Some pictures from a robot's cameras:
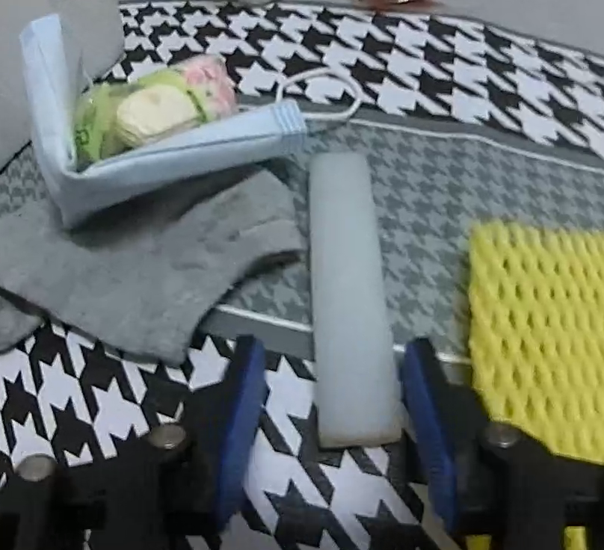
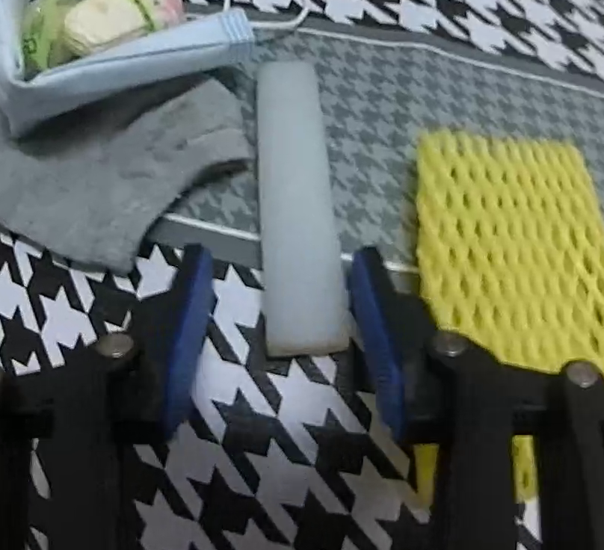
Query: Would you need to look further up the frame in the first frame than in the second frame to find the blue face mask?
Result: no
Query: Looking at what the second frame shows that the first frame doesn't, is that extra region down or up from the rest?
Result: down
